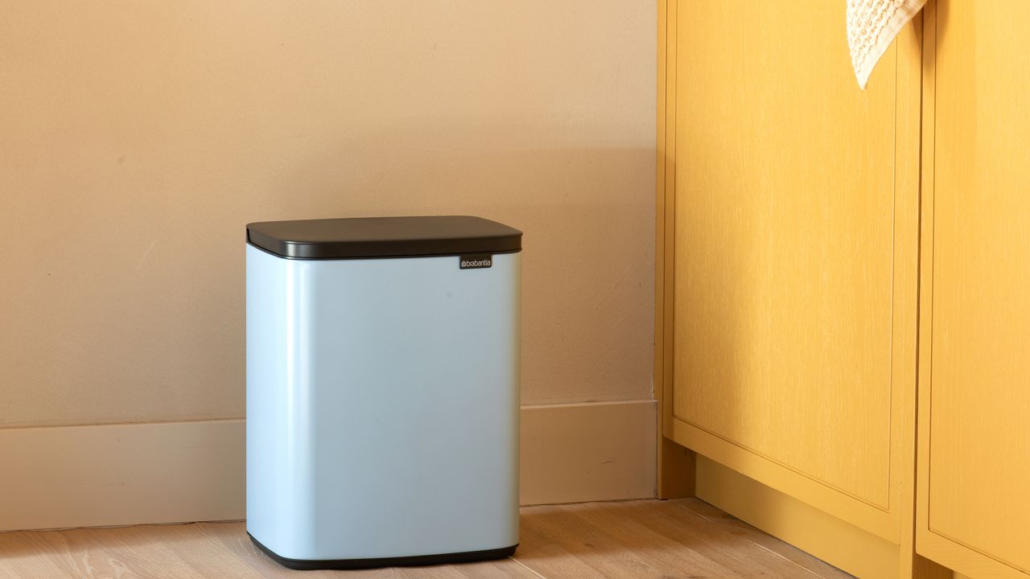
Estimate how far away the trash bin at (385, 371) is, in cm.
285.3
